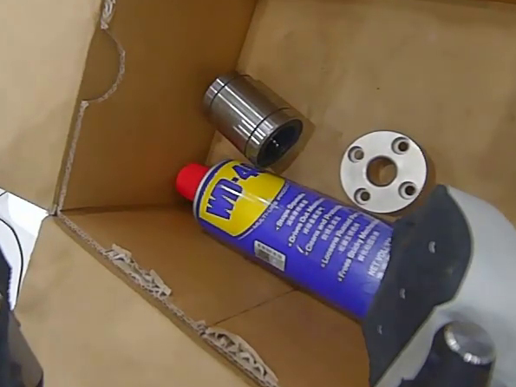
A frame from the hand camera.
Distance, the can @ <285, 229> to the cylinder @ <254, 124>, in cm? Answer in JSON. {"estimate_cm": 8.4}
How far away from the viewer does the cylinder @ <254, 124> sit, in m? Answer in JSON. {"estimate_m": 0.312}
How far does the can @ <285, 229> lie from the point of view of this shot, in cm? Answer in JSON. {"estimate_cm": 28.0}
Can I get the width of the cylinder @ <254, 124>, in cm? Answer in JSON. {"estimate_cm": 5.0}
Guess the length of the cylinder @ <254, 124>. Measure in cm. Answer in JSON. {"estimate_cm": 9.2}
